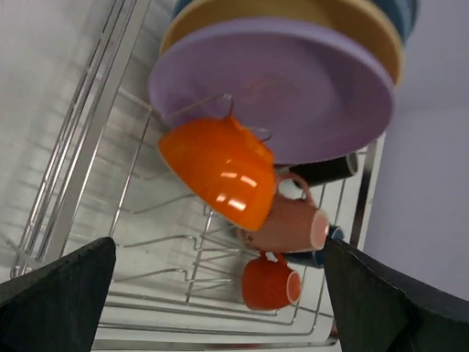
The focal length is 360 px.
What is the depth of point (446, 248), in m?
0.79
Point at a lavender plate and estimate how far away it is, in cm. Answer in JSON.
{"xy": [303, 82], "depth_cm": 28.4}
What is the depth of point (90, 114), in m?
0.19
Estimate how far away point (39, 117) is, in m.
0.26
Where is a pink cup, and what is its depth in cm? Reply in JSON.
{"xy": [294, 228], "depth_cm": 37.6}
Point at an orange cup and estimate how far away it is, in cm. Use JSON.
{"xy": [215, 154], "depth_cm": 26.6}
